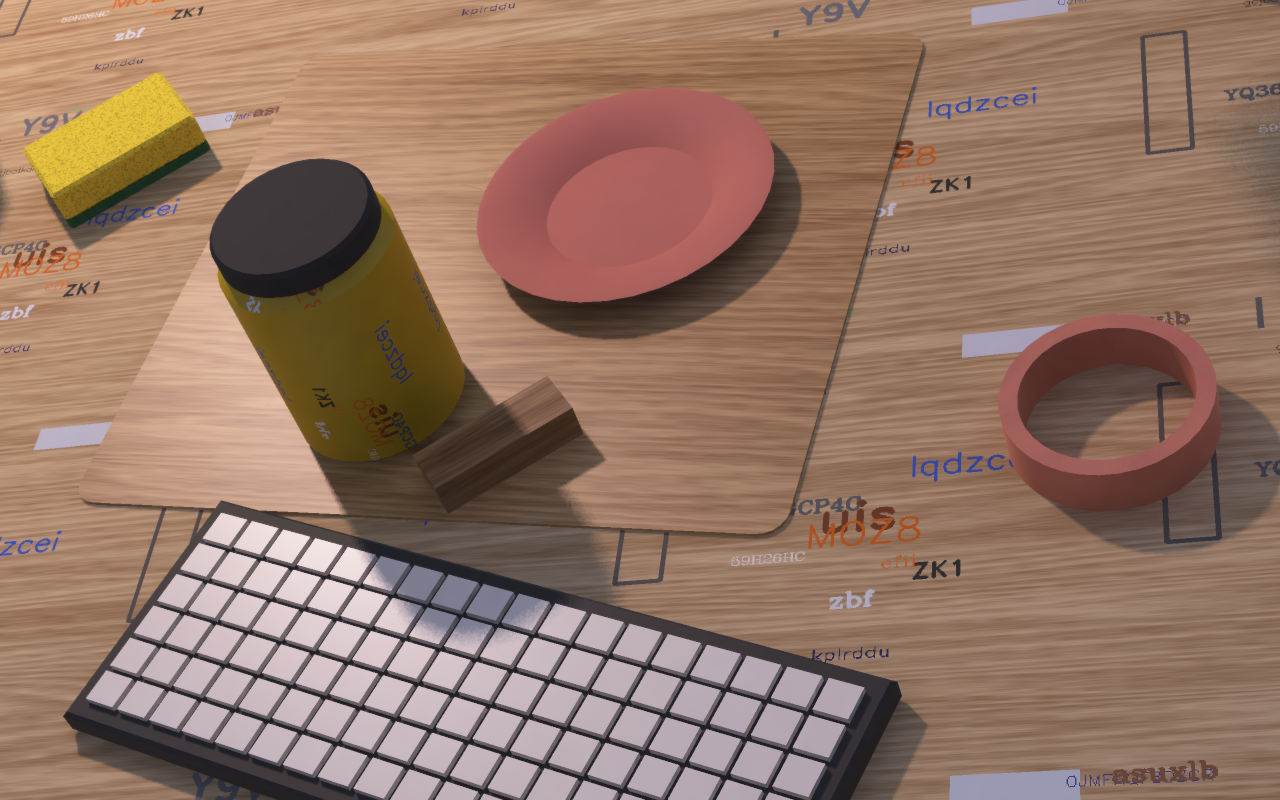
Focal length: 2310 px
How far from the camera would you say the block at (x=498, y=444) is? Tell me briefly.
I'd estimate 1069 millimeters.
How far from the camera would you say the jar at (x=337, y=309) is? Tell me briefly.
I'd estimate 1034 millimeters.
How far from the camera would you say the plate at (x=625, y=195) is? Tell me briefly.
I'd estimate 1187 millimeters.
How far from the camera would you say point (x=796, y=466) is? Tell me briefly.
I'd estimate 1036 millimeters.
How far from the camera would you say point (x=556, y=442) is? Tell me briefly.
I'd estimate 1081 millimeters.
How far from the camera would you say point (x=305, y=412) is? Tell me briefly.
I'd estimate 1088 millimeters.
Can you tell how far point (x=821, y=44) is from the camera? Tell me briefly.
I'd say 1234 millimeters.
